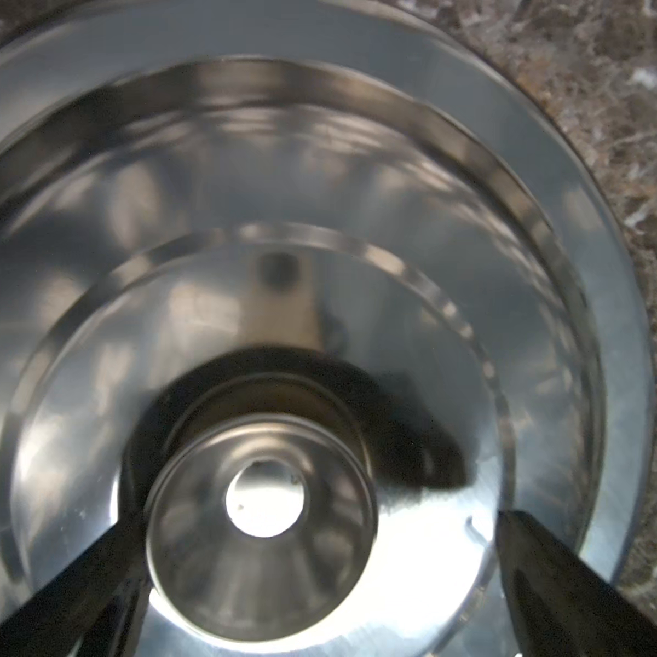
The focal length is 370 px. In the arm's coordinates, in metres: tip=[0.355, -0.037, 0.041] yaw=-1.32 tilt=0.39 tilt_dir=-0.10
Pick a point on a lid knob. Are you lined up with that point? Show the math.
Lid knob: at (263, 562)
Where the gripper would land: (324, 521)
Gap right in the picture ≈ -0.016 m
Gap up in the picture ≈ -0.010 m
Picture right, in the arm's axes = (cos(yaw), sin(yaw)) = (cos(-1.32), sin(-1.32)) = (0.248, -0.969)
Picture up, in the arm's axes = (-sin(yaw), cos(yaw)) = (0.969, 0.248)
Move = gap right × picture right + gap up × picture up = -0.016 × (0.248, -0.969) + (-0.010) × (0.969, 0.248) = (-0.014, 0.013) m
Goal = tip + move = (0.355, -0.037) + (-0.014, 0.013) = (0.341, -0.024) m
Distance to move = √((-0.014)² + 0.013²) = 0.019 m
Lined up (within 0.02 m)? 0.019 < 0.02, so yes
